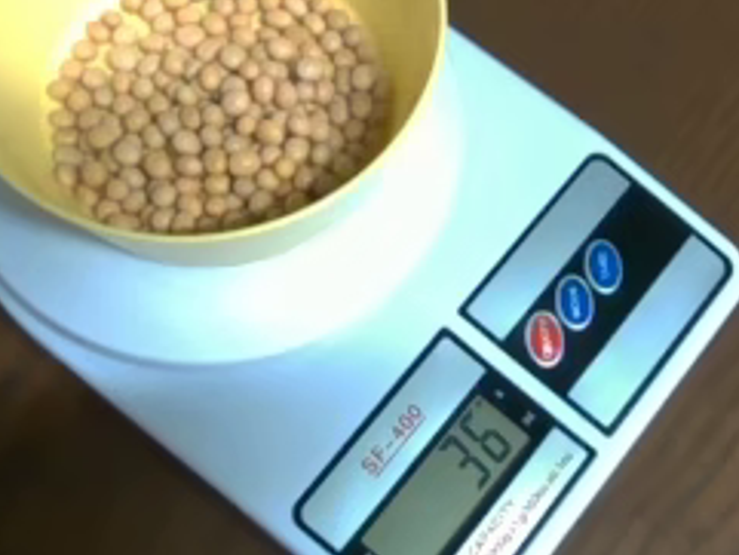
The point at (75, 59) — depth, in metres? approx. 0.284 m
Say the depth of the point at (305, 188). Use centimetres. approx. 26.2 cm
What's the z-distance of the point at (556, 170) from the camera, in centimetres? approx. 29.6 cm
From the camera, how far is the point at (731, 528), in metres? approx. 0.277 m
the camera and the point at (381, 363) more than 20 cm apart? yes
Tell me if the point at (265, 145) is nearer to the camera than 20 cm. no
